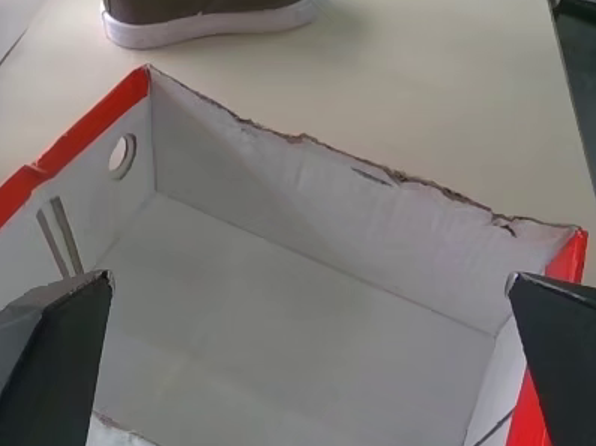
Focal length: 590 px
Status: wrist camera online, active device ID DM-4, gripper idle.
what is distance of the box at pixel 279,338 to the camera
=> 25.8 centimeters
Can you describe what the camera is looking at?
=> The camera looks down into an open, empty box with a pale interior, red along parts of its edges and a torn rim. Dark gripper fingers show at the left and right edges of the photo. Part of a shoe with a pale sole is visible at the top, on a light-coloured surface.
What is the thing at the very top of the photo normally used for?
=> Wearing on a foot
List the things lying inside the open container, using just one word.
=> None
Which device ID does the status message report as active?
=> The active device ID is DM-4.
